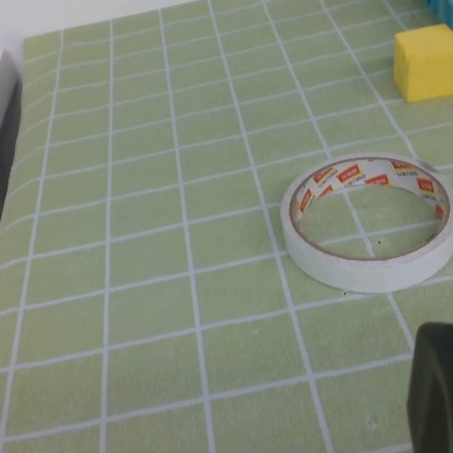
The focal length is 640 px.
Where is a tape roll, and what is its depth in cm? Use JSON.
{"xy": [378, 169], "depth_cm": 39.3}
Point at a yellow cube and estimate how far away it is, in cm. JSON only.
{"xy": [428, 52], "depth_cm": 43.9}
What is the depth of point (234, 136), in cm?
47.1
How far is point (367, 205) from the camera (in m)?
0.388
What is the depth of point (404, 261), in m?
0.326
